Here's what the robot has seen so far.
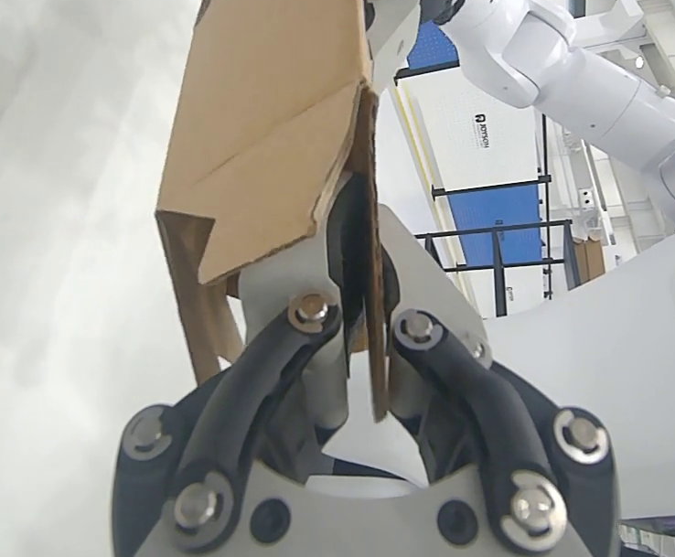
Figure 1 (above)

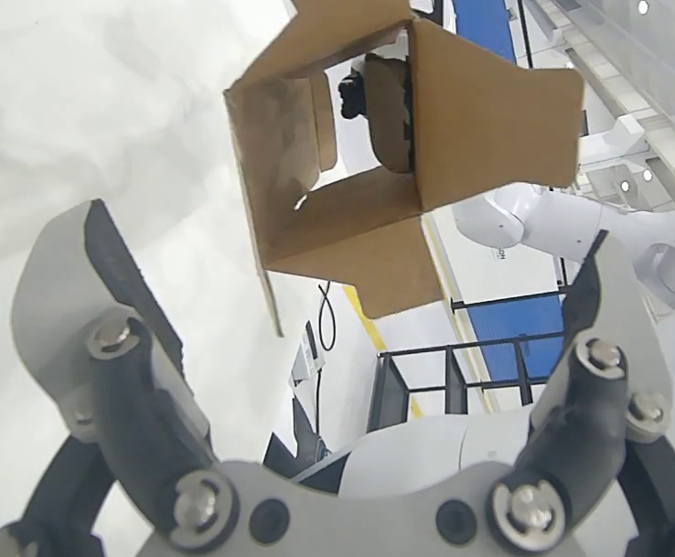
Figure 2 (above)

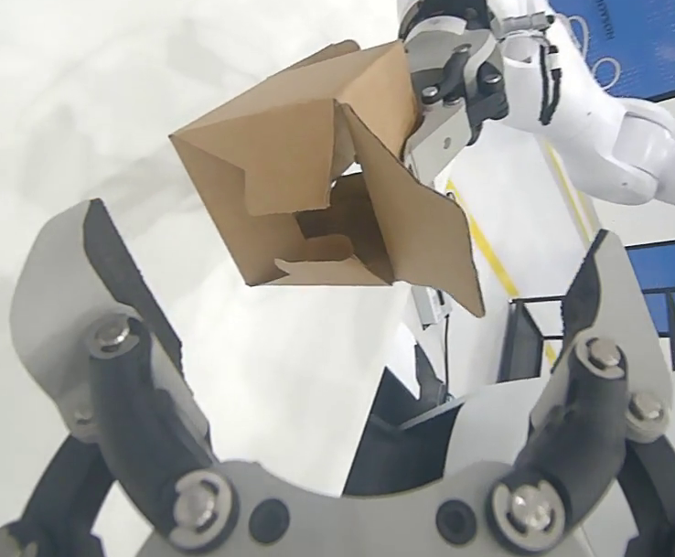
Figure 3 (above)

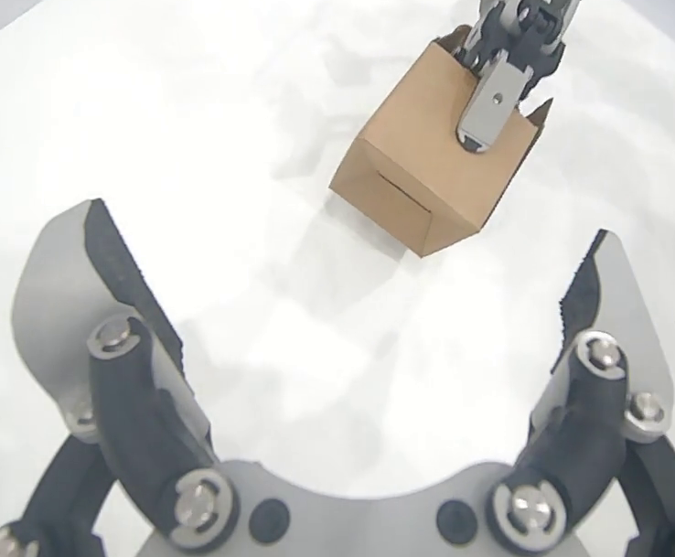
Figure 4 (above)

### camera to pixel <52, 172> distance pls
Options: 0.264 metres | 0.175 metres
0.264 metres

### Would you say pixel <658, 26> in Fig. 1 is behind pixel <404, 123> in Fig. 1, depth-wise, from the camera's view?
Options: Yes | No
Yes

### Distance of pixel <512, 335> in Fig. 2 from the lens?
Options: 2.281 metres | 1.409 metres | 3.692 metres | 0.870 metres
3.692 metres

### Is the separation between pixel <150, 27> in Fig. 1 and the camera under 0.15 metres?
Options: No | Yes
No

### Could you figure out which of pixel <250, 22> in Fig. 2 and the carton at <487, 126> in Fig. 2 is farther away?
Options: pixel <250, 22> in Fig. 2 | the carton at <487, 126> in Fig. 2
pixel <250, 22> in Fig. 2

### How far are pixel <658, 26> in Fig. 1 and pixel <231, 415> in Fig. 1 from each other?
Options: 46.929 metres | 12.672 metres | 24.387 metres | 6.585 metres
6.585 metres

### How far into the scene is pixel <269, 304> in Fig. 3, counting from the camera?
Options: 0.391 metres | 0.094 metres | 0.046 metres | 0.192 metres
0.391 metres

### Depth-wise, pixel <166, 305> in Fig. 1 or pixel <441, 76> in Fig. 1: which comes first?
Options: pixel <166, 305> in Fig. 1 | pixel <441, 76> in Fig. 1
pixel <166, 305> in Fig. 1

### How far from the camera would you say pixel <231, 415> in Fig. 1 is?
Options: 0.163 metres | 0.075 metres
0.075 metres

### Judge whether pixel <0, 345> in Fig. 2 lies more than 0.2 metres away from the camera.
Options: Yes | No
Yes

